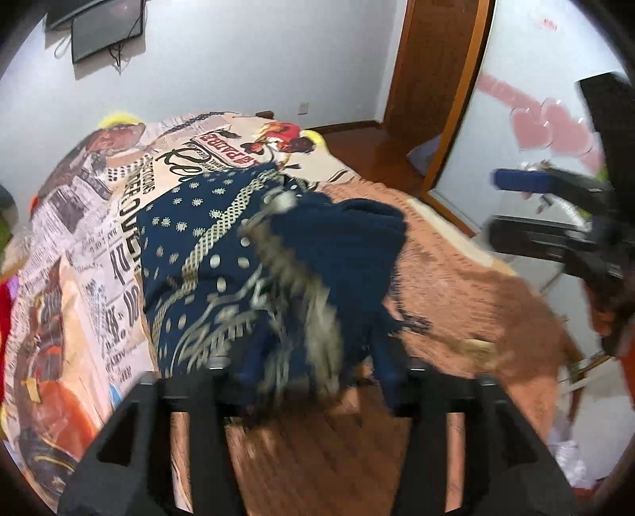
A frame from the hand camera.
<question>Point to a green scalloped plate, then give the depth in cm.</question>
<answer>can't see any green scalloped plate</answer>
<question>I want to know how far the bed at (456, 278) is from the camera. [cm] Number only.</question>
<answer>27.1</answer>
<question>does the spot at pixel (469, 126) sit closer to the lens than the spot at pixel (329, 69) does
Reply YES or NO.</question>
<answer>YES</answer>
